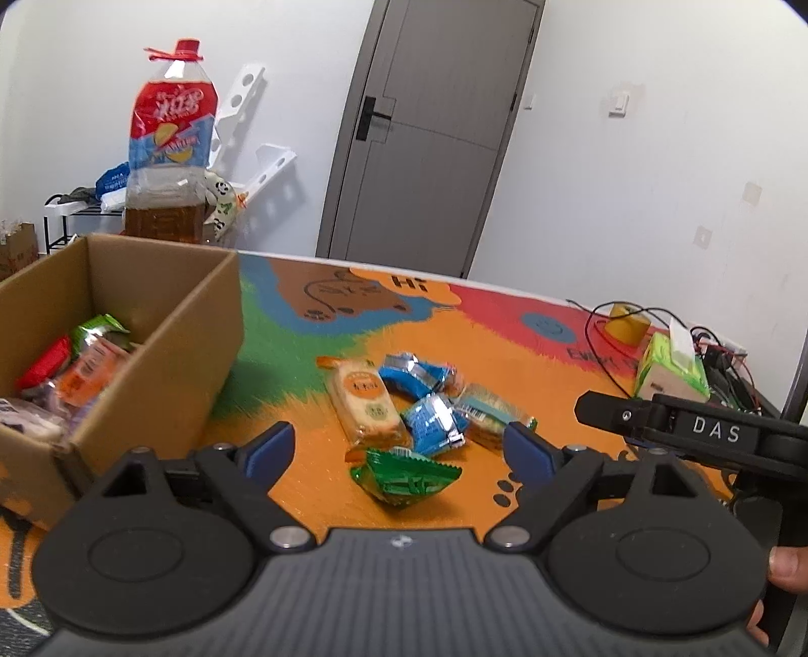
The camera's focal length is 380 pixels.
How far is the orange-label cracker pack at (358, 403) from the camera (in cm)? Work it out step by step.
Physical size ≈ 3.9 cm
Edges: (336, 410), (388, 394)
Size in pixels = sqrt((388 - 336)^2 + (410 - 394)^2) = 54 px
Depth = focal length * physical size / size in pixels = 380 * 3.9 / 54 = 27.4 cm
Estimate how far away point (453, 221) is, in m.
1.976
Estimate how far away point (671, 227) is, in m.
0.825
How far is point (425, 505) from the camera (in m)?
0.222
